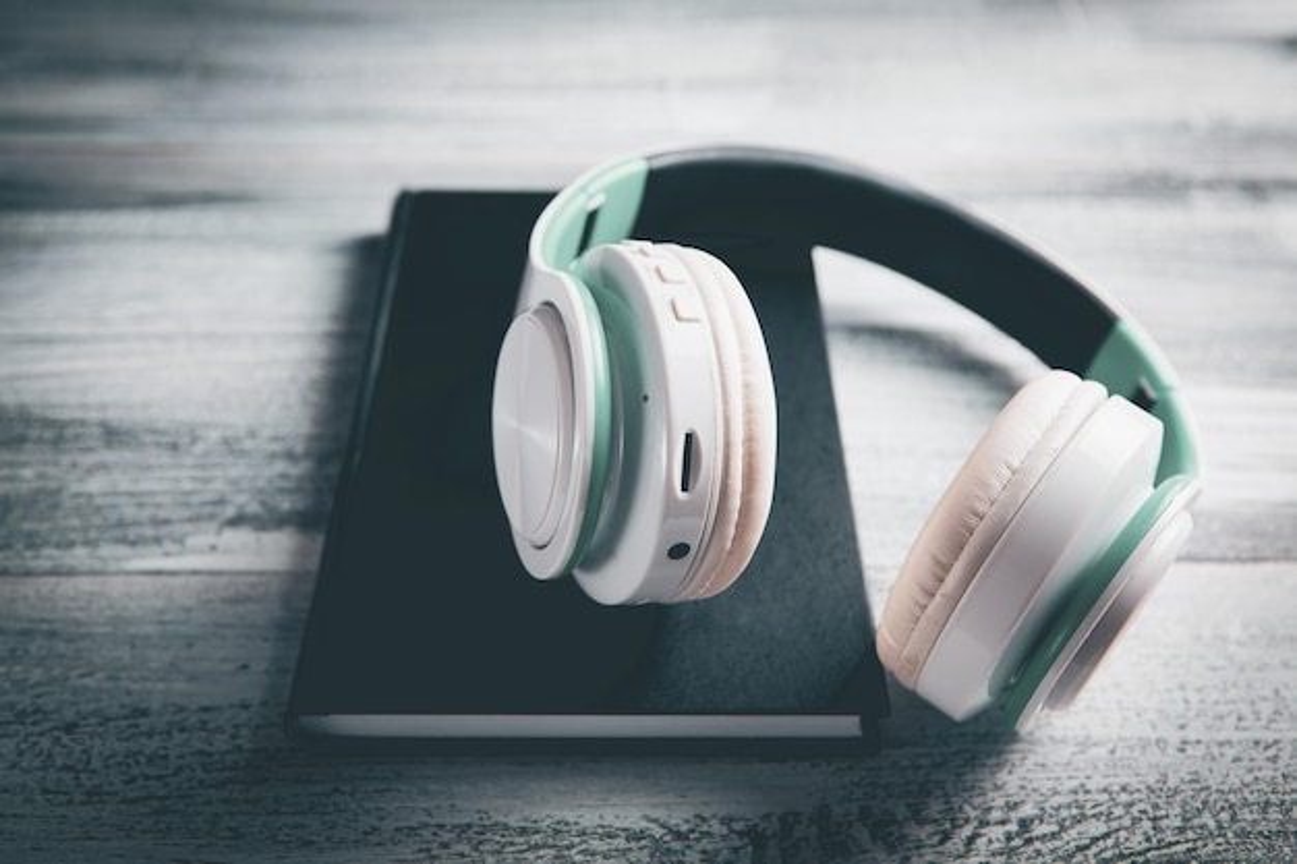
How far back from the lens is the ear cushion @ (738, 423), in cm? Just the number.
37

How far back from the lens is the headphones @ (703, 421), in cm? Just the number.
36

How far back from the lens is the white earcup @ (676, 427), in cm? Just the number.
36

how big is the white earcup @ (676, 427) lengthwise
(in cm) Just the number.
7

